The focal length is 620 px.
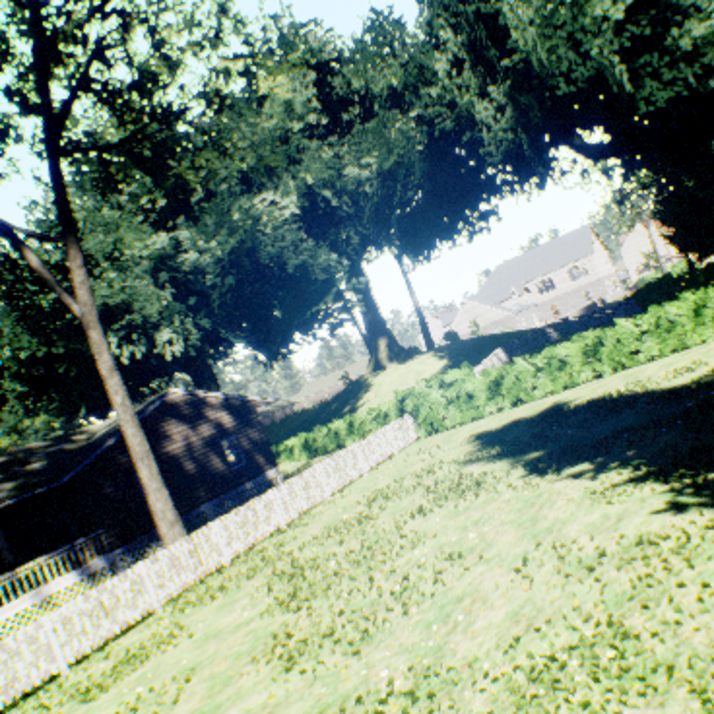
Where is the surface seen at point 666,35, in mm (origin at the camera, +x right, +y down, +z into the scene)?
(12720, -13194, 23614)

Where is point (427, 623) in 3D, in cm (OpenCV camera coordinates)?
(104, 375, 887)

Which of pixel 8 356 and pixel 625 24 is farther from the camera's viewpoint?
pixel 8 356

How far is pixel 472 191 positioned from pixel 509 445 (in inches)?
1135

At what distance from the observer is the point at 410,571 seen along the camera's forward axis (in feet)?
37.5

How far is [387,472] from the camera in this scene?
2390 cm

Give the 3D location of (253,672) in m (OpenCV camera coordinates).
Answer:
(-1.54, 4.86, 10.09)

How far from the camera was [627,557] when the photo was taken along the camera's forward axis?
796 centimetres

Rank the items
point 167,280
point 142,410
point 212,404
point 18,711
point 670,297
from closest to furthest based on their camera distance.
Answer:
point 18,711 → point 142,410 → point 212,404 → point 167,280 → point 670,297

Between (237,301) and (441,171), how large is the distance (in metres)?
17.3

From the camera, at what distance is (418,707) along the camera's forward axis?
271 inches

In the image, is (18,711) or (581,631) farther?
(18,711)

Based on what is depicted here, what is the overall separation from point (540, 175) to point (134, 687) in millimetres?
27090

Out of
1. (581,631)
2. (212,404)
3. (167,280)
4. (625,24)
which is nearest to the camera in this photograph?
(581,631)

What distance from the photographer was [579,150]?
35742mm

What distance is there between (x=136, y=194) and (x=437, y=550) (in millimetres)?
37344

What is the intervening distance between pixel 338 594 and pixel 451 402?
16.9 m

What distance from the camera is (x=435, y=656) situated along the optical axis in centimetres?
782

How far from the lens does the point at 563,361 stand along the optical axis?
980 inches

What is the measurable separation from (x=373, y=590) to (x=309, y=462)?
31.0 metres

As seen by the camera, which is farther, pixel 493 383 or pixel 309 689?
pixel 493 383

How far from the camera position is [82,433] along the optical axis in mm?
32061

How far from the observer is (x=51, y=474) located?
86.3ft
